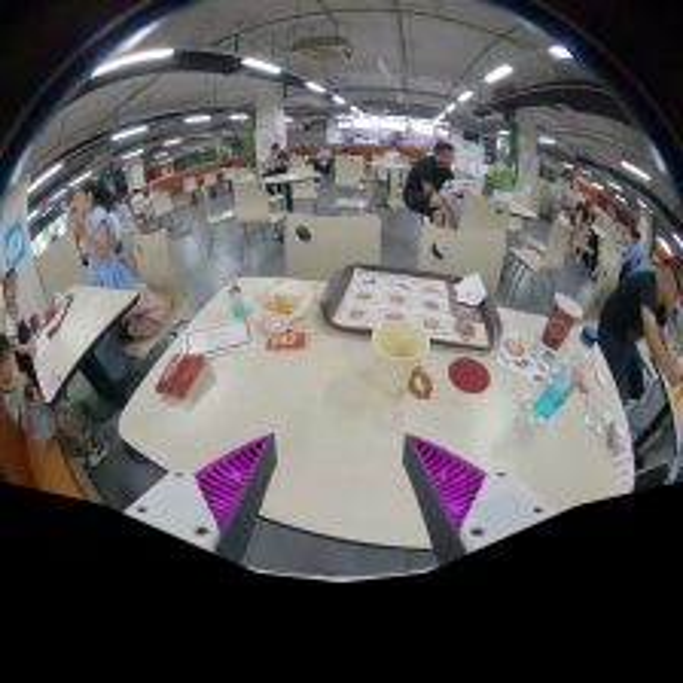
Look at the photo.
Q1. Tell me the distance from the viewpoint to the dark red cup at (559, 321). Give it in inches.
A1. 18.8 inches.

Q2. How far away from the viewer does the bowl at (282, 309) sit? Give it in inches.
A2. 22.7 inches.

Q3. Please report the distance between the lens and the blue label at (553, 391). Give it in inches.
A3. 13.4 inches.

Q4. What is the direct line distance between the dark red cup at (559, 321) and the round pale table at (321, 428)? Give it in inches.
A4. 23.1 inches.

